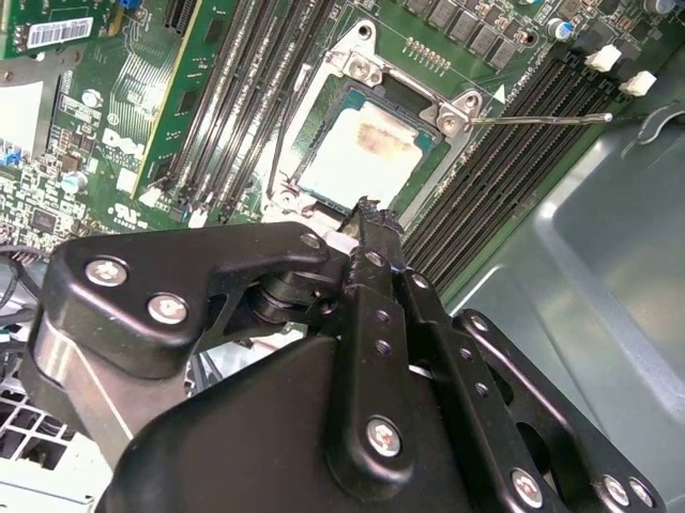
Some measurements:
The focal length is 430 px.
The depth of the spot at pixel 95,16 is 14.7cm.
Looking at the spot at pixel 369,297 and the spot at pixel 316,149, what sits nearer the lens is the spot at pixel 369,297.
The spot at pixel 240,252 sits 9.4cm from the camera.
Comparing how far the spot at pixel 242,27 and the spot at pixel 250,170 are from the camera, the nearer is the spot at pixel 242,27.
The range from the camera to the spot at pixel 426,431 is 7.6cm.
